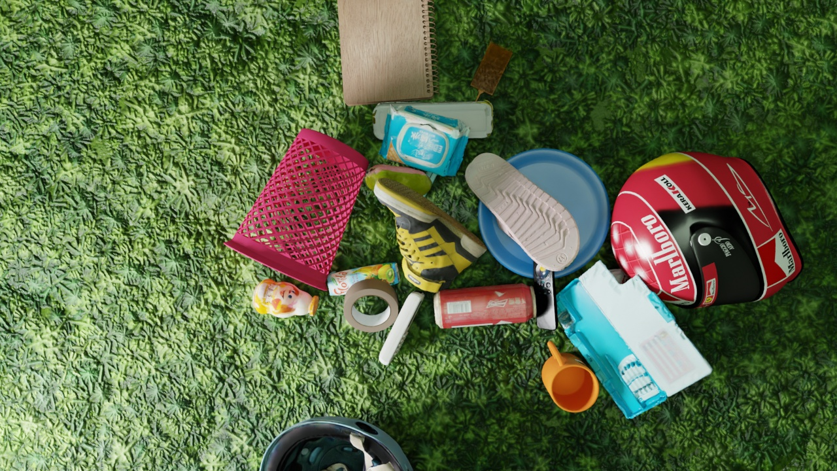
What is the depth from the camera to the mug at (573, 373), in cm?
100.4
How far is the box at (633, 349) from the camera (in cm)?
94.5
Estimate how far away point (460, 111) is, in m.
1.023
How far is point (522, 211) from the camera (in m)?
0.967
